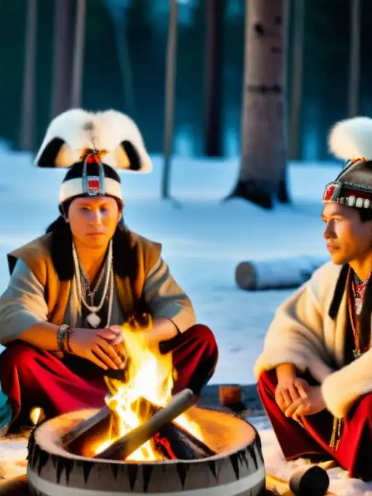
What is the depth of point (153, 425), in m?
3.893
